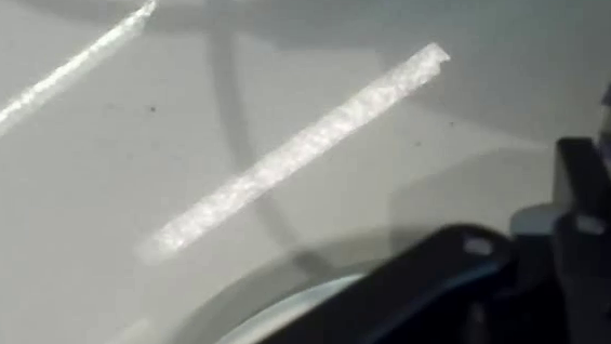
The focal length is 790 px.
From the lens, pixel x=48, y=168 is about 205 millimetres away.
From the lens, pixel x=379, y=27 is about 190 millimetres away.
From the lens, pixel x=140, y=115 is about 199 millimetres away.
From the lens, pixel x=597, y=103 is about 200 millimetres away.
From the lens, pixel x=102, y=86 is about 196 millimetres away.
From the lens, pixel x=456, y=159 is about 207 millimetres away.
